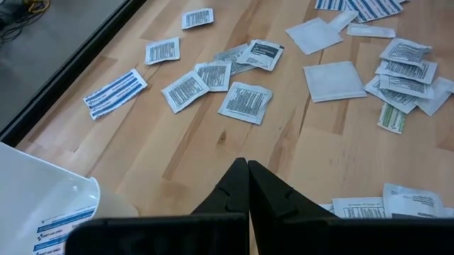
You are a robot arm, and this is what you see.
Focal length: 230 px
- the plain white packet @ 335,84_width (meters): 0.064
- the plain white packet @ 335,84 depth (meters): 0.286
